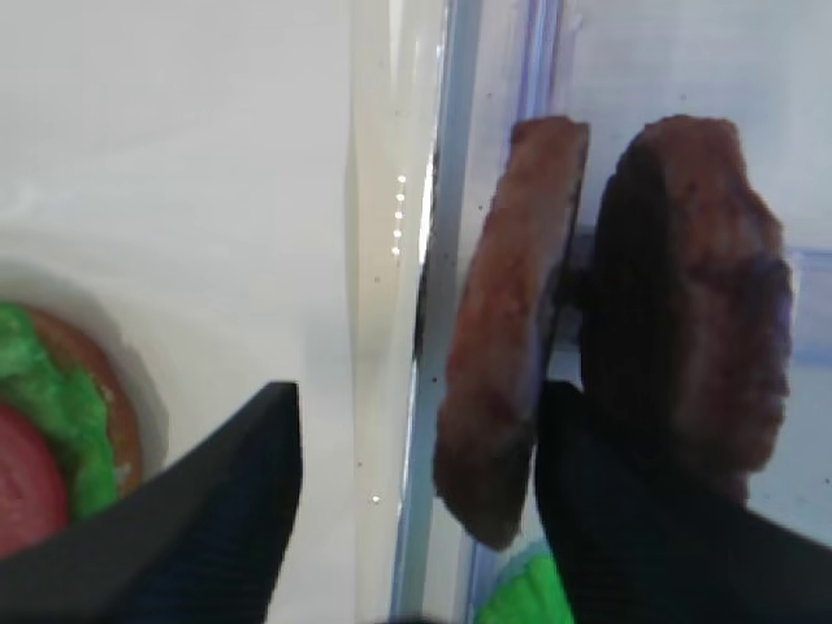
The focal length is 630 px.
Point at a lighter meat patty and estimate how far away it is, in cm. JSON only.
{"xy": [501, 391], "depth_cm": 10.1}
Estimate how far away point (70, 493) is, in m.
0.189
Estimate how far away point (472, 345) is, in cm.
10.2
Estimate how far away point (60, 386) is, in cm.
18.5
